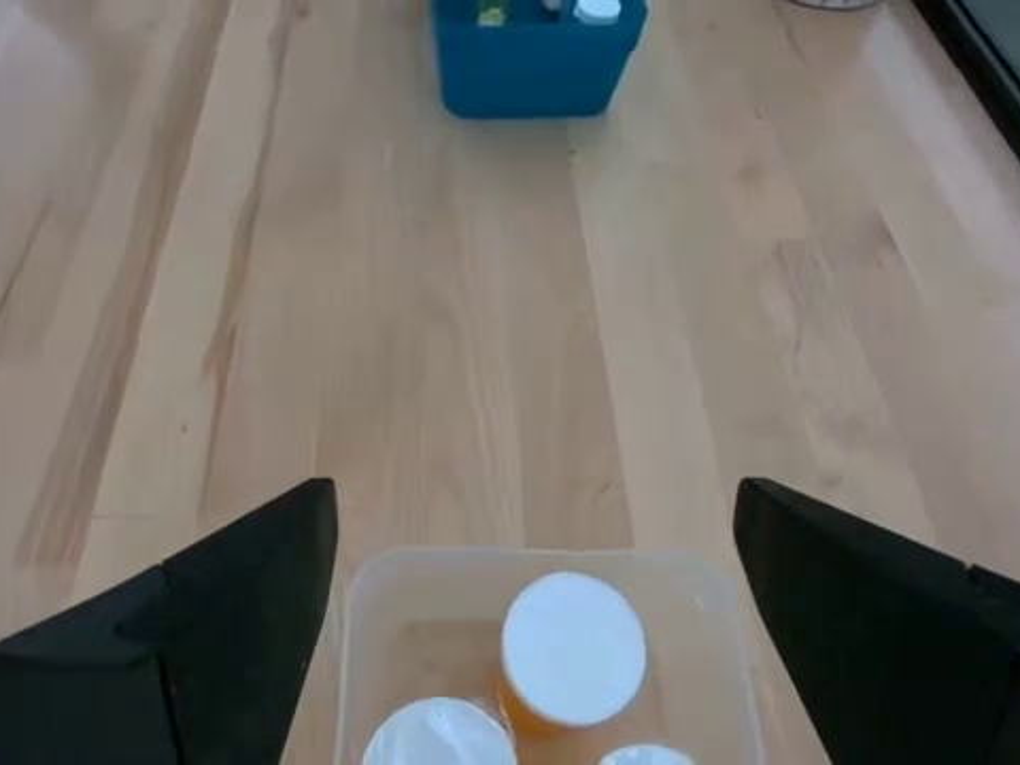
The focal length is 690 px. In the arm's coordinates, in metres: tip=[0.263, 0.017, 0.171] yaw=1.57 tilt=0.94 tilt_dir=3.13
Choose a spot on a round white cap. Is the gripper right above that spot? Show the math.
Round white cap: at (572, 627)
Spot straight below the gripper: (492, 664)
Gap right in the picture ≈ 0.025 m
Gap up in the picture ≈ 0.009 m
Picture right, in the arm's axes = (cos(yaw), sin(yaw)) = (cos(1.57), sin(1.57)) = (0.001, 1.000)
Picture up, in the arm's axes = (-sin(yaw), cos(yaw)) = (-1.000, 0.001)
Move = gap right × picture right + gap up × picture up = 0.025 × (0.001, 1.000) + 0.009 × (-1.000, 0.001) = (-0.009, 0.025) m
Goal = tip + move = (0.263, 0.017) + (-0.009, 0.025) = (0.254, 0.042) m
Length of the move = √((-0.009)² + 0.025²) = 0.027 m
Lined up (within 0.02 m)? 0.027 ≥ 0.02, so no
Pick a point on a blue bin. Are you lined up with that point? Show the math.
Blue bin: at (534, 66)
Spot straight below the gripper: (492, 664)
Gap right in the picture ≈ 0.030 m
Gap up in the picture ≈ 0.338 m
Picture right, in the arm's axes = (cos(yaw), sin(yaw)) = (cos(1.57), sin(1.57)) = (0.001, 1.000)
Picture up, in the arm's axes = (-sin(yaw), cos(yaw)) = (-1.000, 0.001)
Move = gap right × picture right + gap up × picture up = 0.030 × (0.001, 1.000) + 0.338 × (-1.000, 0.001) = (-0.338, 0.030) m
Goal = tip + move = (0.263, 0.017) + (-0.338, 0.030) = (-0.075, 0.047) m
Length of the move = √((-0.338)² + 0.030²) = 0.339 m
Lined up (within 0.02 m)? 0.339 ≥ 0.02, so no
